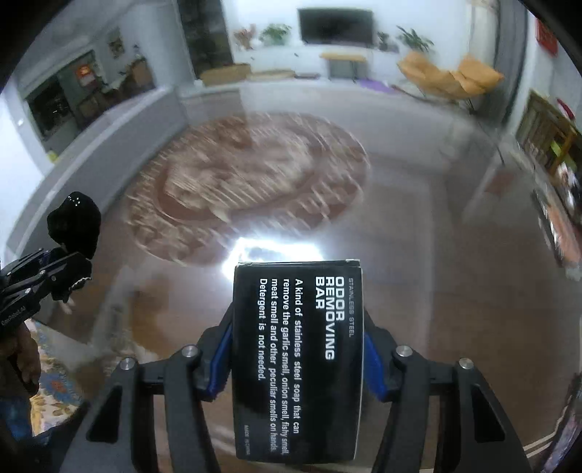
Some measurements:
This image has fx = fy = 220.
The surface at 297,402 lies at roughly 7.2 cm from the camera.
Along the camera's viewing axis, the surface at 422,275 is 17.4 cm out.
The estimated depth of the surface at 162,268 from the camera is 20.1 cm.
Comparing the surface at 415,75 and the surface at 277,116, the smaller distance from the camera belongs to the surface at 277,116.
